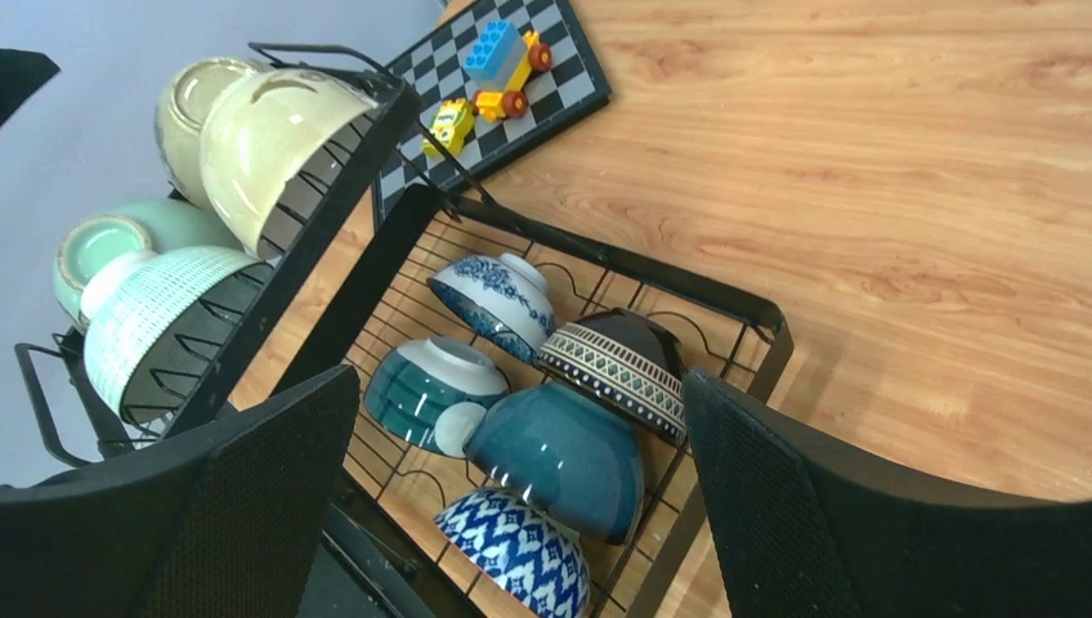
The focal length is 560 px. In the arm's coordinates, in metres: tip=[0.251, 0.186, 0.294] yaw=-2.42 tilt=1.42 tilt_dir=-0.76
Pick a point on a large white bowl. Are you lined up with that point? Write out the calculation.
Large white bowl: at (286, 108)
Spot straight below the gripper: (734, 525)
Offset right in the image: about -0.137 m
Offset up in the image: about 0.171 m
Image right, in the arm's axes = (cos(yaw), sin(yaw)) = (cos(-2.42), sin(-2.42)) = (-0.751, -0.661)
Image up, in the arm's axes = (-sin(yaw), cos(yaw)) = (0.661, -0.751)
Move = offset right * image right + offset up * image up = -0.137 * (-0.751, -0.661) + 0.171 * (0.661, -0.751) = (0.216, -0.038) m
New position = tip + move = (0.251, 0.186) + (0.216, -0.038) = (0.467, 0.148) m
Length of the move = sqrt(0.216^2 + (-0.038)^2) = 0.219 m
Lined up (within 0.02 m)? 0.219 >= 0.02, so no
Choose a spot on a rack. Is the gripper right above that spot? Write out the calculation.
Rack: at (403, 482)
Spot straight below the gripper: (734, 525)
Offset right in the image: about -0.278 m
Offset up in the image: about 0.054 m
Image right, in the arm's axes = (cos(yaw), sin(yaw)) = (cos(-2.42), sin(-2.42)) = (-0.751, -0.661)
Image up, in the arm's axes = (-sin(yaw), cos(yaw)) = (0.661, -0.751)
Move = offset right * image right + offset up * image up = -0.278 * (-0.751, -0.661) + 0.054 * (0.661, -0.751) = (0.244, 0.143) m
New position = tip + move = (0.251, 0.186) + (0.244, 0.143) = (0.495, 0.329) m
Length of the move = sqrt(0.244^2 + 0.143^2) = 0.283 m
Lined up (within 0.02 m)? 0.283 >= 0.02, so no
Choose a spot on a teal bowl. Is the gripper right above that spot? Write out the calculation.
Teal bowl: at (161, 225)
Spot straight below the gripper: (734, 525)
Offset right in the image: about -0.281 m
Offset up in the image: about 0.165 m
Image right, in the arm's axes = (cos(yaw), sin(yaw)) = (cos(-2.42), sin(-2.42)) = (-0.751, -0.661)
Image up, in the arm's axes = (-sin(yaw), cos(yaw)) = (0.661, -0.751)
Move = offset right * image right + offset up * image up = -0.281 * (-0.751, -0.661) + 0.165 * (0.661, -0.751) = (0.320, 0.062) m
New position = tip + move = (0.251, 0.186) + (0.320, 0.062) = (0.571, 0.248) m
Length of the move = sqrt(0.320^2 + 0.062^2) = 0.326 m
Lined up (within 0.02 m)? 0.326 >= 0.02, so no
